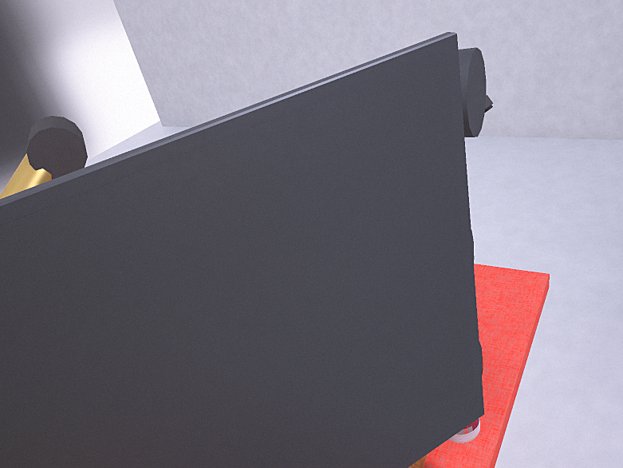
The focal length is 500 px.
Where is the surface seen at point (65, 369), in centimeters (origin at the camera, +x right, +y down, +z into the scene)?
(-12.7, 7.0, 26.1)

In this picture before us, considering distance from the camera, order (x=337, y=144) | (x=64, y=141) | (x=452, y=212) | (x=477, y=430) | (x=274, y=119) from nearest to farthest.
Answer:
1. (x=274, y=119)
2. (x=337, y=144)
3. (x=452, y=212)
4. (x=477, y=430)
5. (x=64, y=141)

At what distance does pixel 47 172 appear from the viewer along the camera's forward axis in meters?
0.716

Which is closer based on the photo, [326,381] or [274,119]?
[274,119]

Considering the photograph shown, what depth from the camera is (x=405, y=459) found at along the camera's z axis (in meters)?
0.438

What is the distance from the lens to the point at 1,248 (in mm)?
226

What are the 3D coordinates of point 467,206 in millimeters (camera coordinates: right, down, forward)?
(111, -20, 358)

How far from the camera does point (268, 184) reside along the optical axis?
27.7 cm

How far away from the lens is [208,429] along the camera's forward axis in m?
0.321

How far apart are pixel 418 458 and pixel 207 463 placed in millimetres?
207

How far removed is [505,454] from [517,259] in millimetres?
1010

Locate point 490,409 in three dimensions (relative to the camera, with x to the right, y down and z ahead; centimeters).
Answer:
(22.0, 21.5, 61.8)

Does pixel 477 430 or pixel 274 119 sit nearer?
pixel 274 119

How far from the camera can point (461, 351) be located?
1.373 feet

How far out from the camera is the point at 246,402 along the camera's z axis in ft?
1.075

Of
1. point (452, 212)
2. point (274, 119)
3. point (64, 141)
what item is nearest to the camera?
point (274, 119)

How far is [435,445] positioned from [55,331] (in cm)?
34.4

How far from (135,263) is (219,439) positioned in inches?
5.59

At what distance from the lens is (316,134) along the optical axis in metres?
0.279

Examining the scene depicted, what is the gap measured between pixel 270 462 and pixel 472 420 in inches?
8.27

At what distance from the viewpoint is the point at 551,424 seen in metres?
1.588

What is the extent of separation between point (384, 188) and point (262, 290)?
0.323 ft

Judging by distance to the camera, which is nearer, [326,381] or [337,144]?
[337,144]
